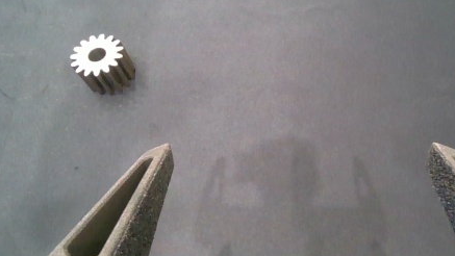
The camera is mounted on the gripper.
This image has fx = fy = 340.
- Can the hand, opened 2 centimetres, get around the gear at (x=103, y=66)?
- no
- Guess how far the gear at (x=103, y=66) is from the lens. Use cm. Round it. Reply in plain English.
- The picture puts the gear at (x=103, y=66) at a depth of 26 centimetres.
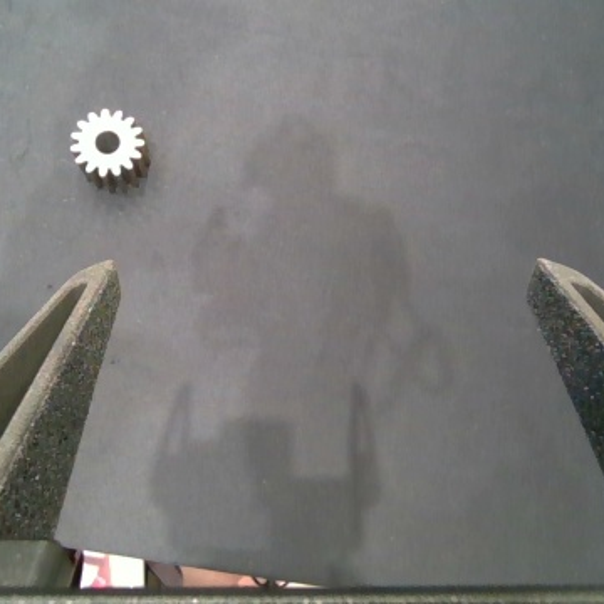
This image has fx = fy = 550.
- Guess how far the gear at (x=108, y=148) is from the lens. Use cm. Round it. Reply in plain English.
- The picture puts the gear at (x=108, y=148) at a depth of 33 centimetres.
